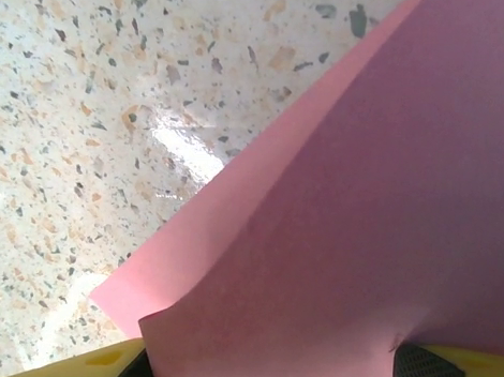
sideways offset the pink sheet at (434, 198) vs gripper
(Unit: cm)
2.6 right
